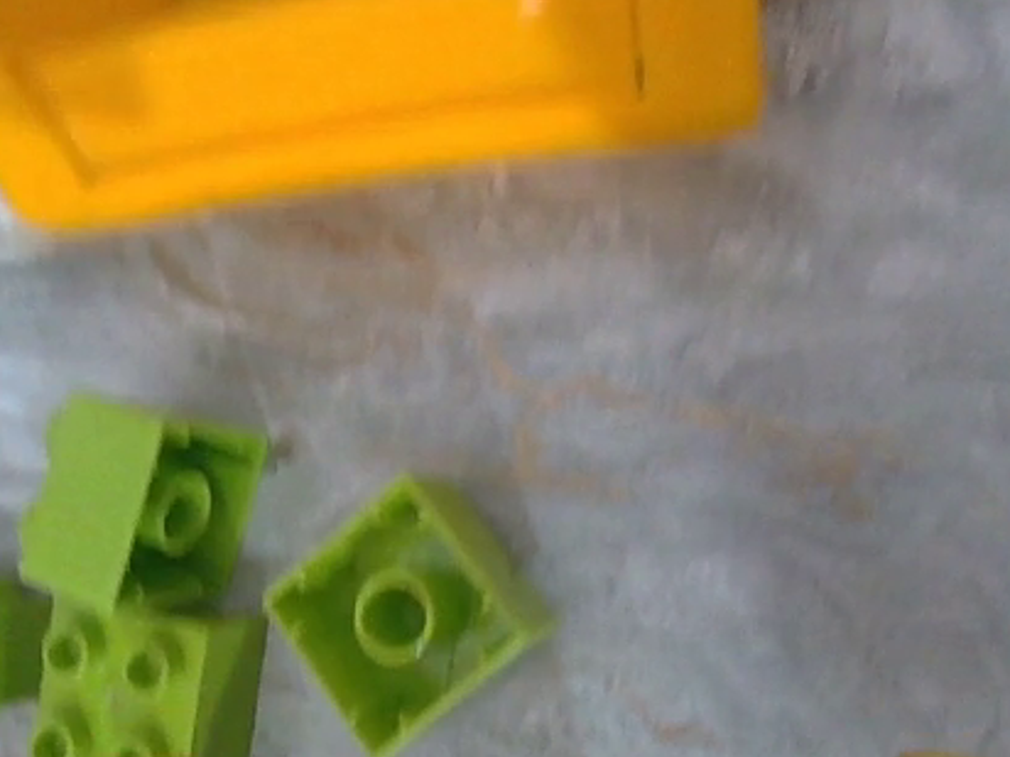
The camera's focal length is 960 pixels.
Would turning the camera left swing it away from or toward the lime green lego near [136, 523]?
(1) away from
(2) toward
2
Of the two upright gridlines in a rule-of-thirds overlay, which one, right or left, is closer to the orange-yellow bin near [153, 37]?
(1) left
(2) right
1
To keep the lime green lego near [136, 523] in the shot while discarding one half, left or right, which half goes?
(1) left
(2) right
2
